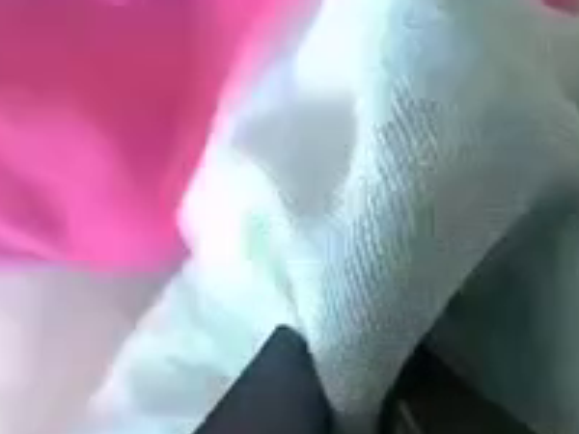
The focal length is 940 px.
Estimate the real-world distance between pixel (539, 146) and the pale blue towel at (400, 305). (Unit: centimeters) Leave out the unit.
2.4
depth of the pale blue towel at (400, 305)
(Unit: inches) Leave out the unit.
3.7
